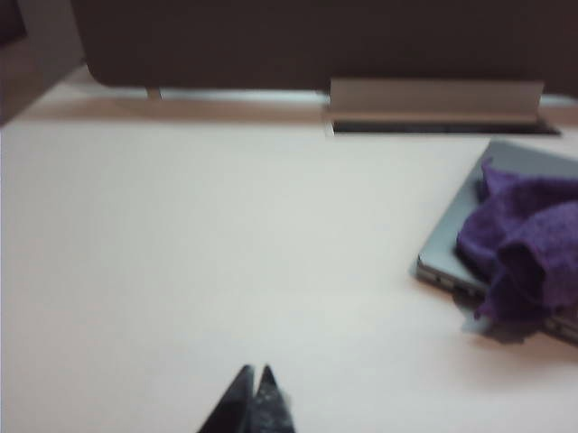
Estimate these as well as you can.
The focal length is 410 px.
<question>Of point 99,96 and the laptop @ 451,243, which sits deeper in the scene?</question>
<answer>Point 99,96</answer>
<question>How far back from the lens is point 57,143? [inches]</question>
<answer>About 24.0 inches</answer>
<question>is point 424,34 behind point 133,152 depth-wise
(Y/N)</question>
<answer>Y</answer>
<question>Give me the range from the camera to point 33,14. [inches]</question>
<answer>About 79.8 inches</answer>
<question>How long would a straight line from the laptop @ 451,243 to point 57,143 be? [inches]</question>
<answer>About 22.1 inches</answer>
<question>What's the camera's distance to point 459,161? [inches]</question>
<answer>About 23.4 inches</answer>
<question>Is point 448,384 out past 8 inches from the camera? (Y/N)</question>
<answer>Y</answer>
